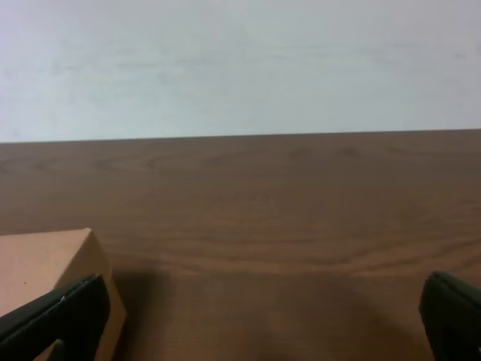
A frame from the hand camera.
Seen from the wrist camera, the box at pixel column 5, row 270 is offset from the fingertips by 16.1 cm to the left.
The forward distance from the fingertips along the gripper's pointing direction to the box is 8.7 cm.
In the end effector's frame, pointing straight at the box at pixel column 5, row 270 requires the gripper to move down.
